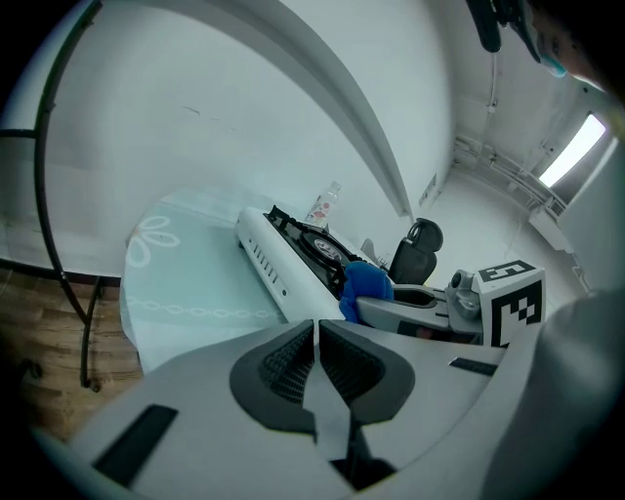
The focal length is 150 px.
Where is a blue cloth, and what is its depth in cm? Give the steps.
Pixel: (367, 280)
Opposite edges: (339, 302), (384, 272)
Span in pixels = sqrt((384 - 339)^2 + (302 - 272)^2) = 54 px
Physical span: about 6.0 cm
Distance = focal length * physical span / span in pixels = 150 * 6.0 / 54 = 16.7 cm
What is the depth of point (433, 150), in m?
1.28
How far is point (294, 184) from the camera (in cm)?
81.6
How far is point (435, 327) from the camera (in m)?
0.10
